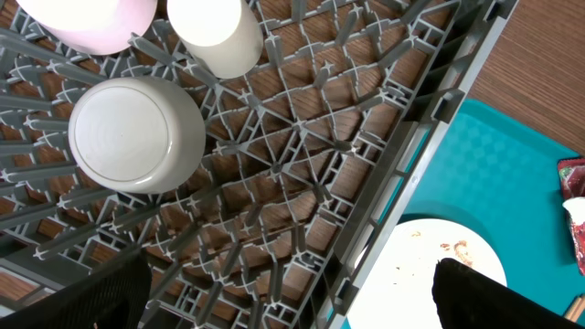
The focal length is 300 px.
Which object is closer to the gripper's fingertips in 3D space, the white bowl located at (137, 126) or the teal tray located at (488, 188)?
the white bowl
Horizontal direction for moving the plate located at (393, 302) to the white bowl located at (137, 126)? (left/right)
left
Compared to the plate located at (393, 302), is the white bowl located at (137, 126) down or up on screen?
up
